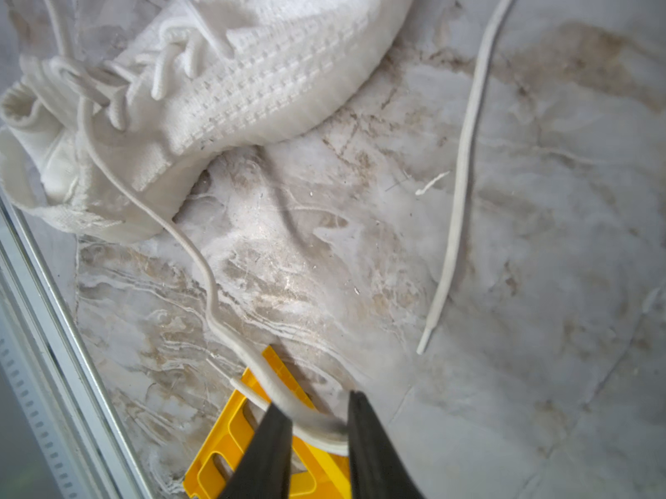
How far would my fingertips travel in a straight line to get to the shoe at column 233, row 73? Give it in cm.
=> 13.1 cm
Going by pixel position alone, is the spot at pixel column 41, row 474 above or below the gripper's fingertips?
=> below
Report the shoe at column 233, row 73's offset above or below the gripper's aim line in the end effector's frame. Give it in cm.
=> up 9.7 cm
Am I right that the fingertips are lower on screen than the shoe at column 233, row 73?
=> yes
